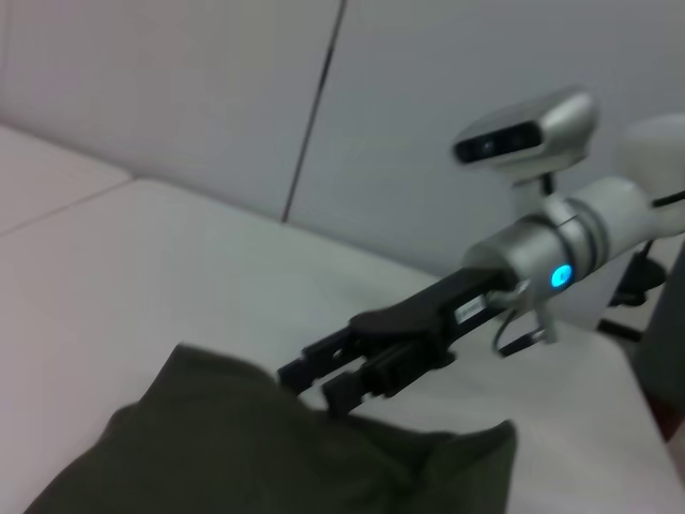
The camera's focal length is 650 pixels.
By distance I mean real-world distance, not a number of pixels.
Query: Length of the straight line joining point <397, 468> and point <241, 427>?
Result: Point <241, 427> lies at a distance from point <397, 468> of about 98 mm.
Query: Answer this for the image: point <397, 468> closer to the camera than point <31, 136>? Answer yes or no.
Result: yes
Query: Please tell me the depth of point <33, 438> as seen from the camera.
Result: Point <33, 438> lies at roughly 358 mm from the camera.
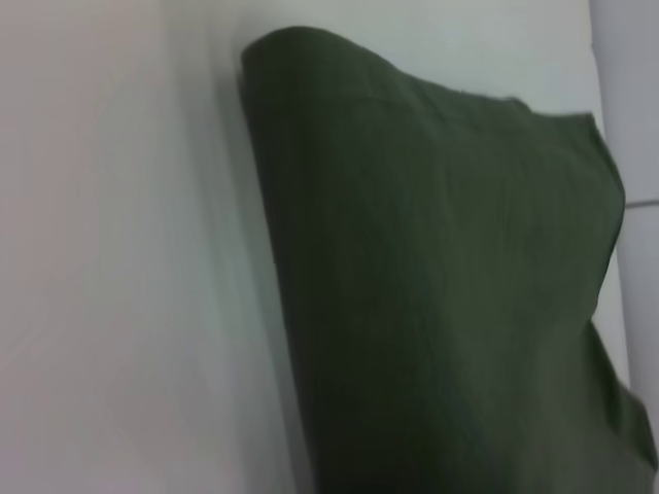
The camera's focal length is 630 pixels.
Query: Length of the straight line joining point <639, 117> and point <643, 201>?
Result: Point <643, 201> lies at a distance from point <639, 117> of about 91 mm.
Query: Answer this for the image: point <561, 67> closer to the camera than point <639, 117>? Answer yes or no.
Result: yes
Query: Please tell me the depth of point <608, 64> as seen from the camera.
Result: Point <608, 64> lies at roughly 706 mm from the camera.
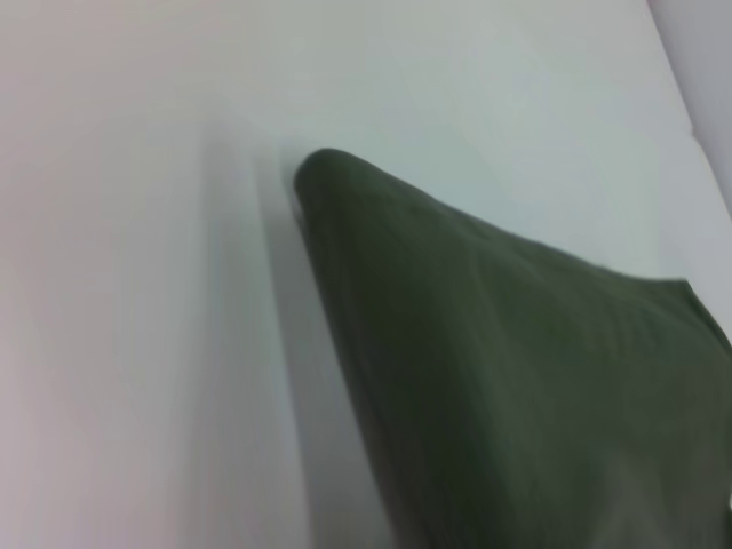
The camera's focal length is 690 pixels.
Query: Length of the straight line joining point <255, 337> and point <357, 133>?
Result: Point <357, 133> lies at a distance from point <255, 337> of about 116 mm.
Query: Answer this for the image: point <357, 133> closer to the camera than point <726, 231>? Answer yes or no.
Result: yes
Query: Please tell me the depth of point <255, 337> as seen from the camera.
Result: Point <255, 337> lies at roughly 214 mm from the camera.
